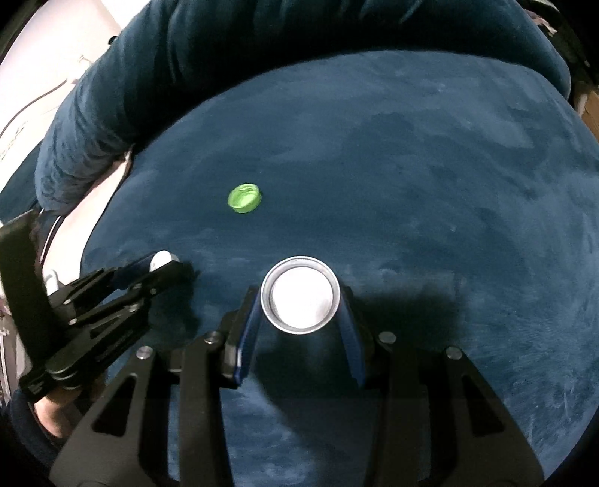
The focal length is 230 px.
Camera-to-point (374, 250) range?
Roughly 158 mm.
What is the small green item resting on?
dark blue fabric
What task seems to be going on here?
picking up small round objects
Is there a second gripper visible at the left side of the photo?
Yes, a second black gripper is visible on the left.
Would you say the silver-rimmed round lid at pixel (300, 295) is behind point (177, 254), depth-wise, from the camera's view? (yes/no)
No.
